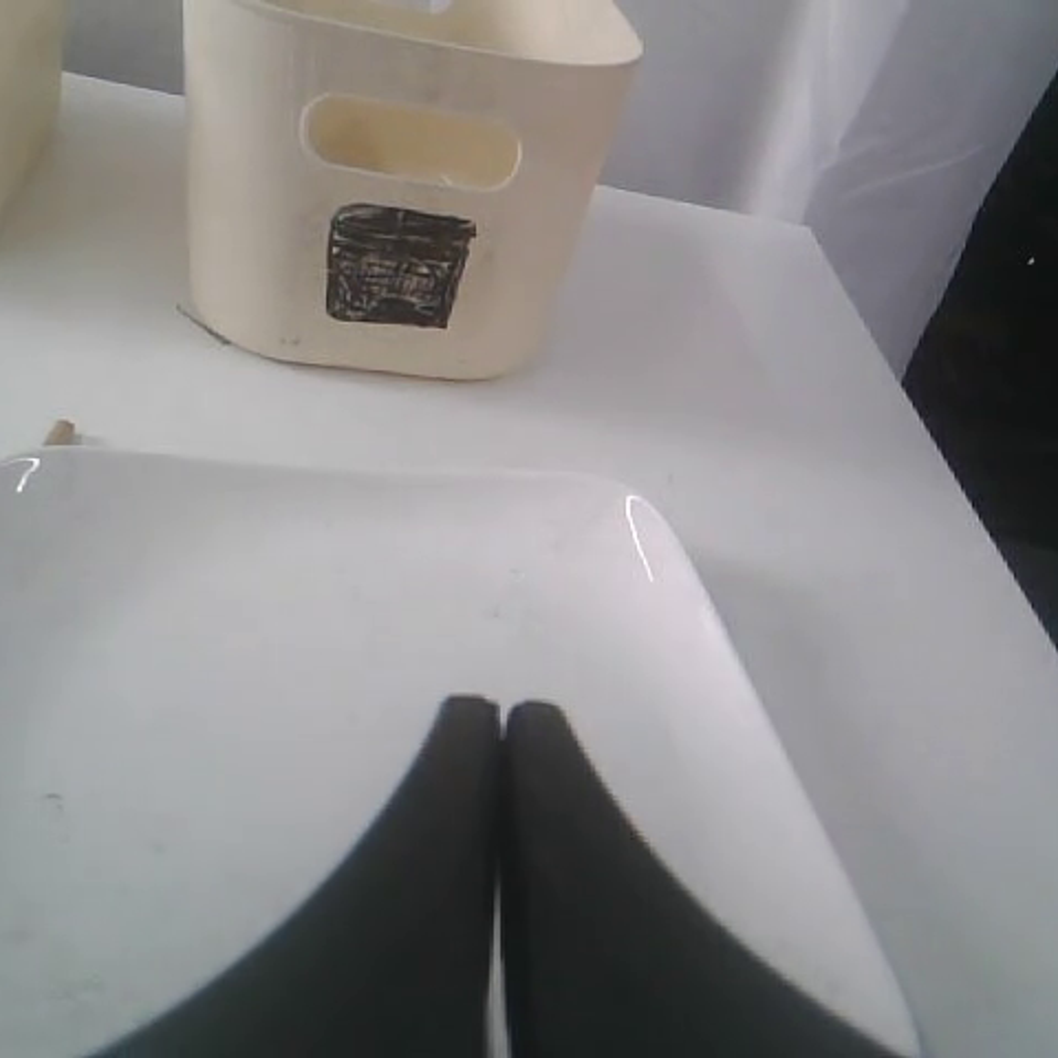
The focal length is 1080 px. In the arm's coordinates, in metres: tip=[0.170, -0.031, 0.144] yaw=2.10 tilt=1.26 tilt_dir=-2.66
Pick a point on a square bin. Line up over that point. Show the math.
Square bin: pixel (408, 201)
Going straight down, the gripper lands: below the image
Error right in the image: about -0.023 m
Error up in the image: about 0.324 m
Image right, in the arm's axes = (cos(yaw), sin(yaw)) = (cos(2.10), sin(2.10)) = (-0.505, 0.863)
Image up, in the arm's axes = (-sin(yaw), cos(yaw)) = (-0.863, -0.505)
Move = error right * image right + error up * image up = -0.023 * (-0.505, 0.863) + 0.324 * (-0.863, -0.505) = (-0.268, -0.183) m
New position = tip + move = (0.170, -0.031) + (-0.268, -0.183) = (-0.098, -0.214) m
Distance to move = sqrt((-0.268)^2 + (-0.183)^2) = 0.325 m
Already lined up (within 0.02 m)? 0.325 >= 0.02, so no
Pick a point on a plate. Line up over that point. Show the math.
Plate: pixel (243, 660)
Going straight down, the gripper lands: below the image
Error right in the image: about -0.054 m
Error up in the image: about 0.158 m
Image right, in the arm's axes = (cos(yaw), sin(yaw)) = (cos(2.10), sin(2.10)) = (-0.505, 0.863)
Image up, in the arm's axes = (-sin(yaw), cos(yaw)) = (-0.863, -0.505)
Move = error right * image right + error up * image up = -0.054 * (-0.505, 0.863) + 0.158 * (-0.863, -0.505) = (-0.109, -0.126) m
New position = tip + move = (0.170, -0.031) + (-0.109, -0.126) = (0.061, -0.157) m
Distance to move = sqrt((-0.109)^2 + (-0.126)^2) = 0.167 m
Already lined up (within 0.02 m)? 0.167 >= 0.02, so no
